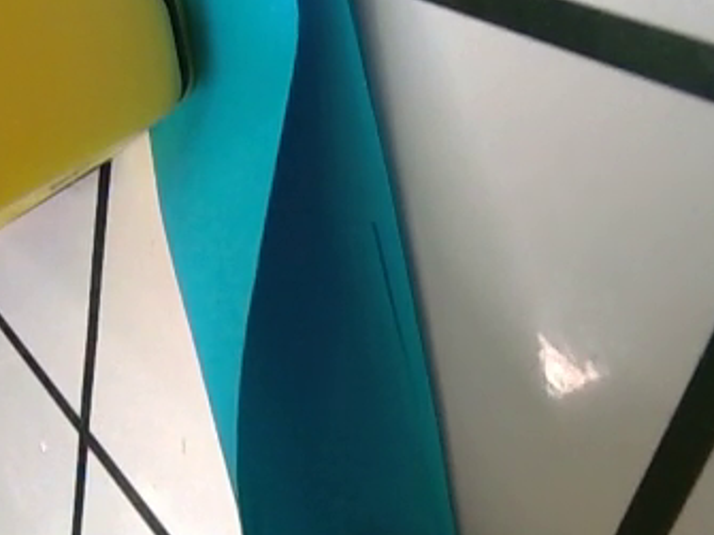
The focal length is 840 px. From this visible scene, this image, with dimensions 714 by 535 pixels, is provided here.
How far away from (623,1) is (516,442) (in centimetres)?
4.1

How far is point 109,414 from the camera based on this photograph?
15.3cm

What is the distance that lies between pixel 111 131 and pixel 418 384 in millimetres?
44

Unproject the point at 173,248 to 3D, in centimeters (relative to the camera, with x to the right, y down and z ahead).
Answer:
(-2.5, -0.3, 11.4)

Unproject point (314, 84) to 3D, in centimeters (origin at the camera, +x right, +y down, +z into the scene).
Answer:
(-0.5, -1.9, 8.7)

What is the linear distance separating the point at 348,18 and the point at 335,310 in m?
0.03

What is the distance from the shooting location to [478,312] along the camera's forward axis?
0.09m

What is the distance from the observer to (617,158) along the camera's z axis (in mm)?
71

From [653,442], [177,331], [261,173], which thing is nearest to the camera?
[653,442]

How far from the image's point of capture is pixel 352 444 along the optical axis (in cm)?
9.0

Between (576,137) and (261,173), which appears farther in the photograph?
(261,173)

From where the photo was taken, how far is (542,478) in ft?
0.27

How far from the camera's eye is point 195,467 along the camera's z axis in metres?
0.13

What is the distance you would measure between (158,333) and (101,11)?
0.194 ft

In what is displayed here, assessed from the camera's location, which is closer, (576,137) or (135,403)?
(576,137)

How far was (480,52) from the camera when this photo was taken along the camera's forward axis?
0.261 ft

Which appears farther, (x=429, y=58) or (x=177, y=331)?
(x=177, y=331)

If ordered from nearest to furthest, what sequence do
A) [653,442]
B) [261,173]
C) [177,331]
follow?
[653,442], [261,173], [177,331]

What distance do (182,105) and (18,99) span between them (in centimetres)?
2.6

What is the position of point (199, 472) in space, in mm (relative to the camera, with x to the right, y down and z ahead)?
(-25, 32, 131)

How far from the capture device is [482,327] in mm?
85

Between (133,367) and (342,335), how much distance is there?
0.07 m

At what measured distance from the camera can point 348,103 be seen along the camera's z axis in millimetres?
87
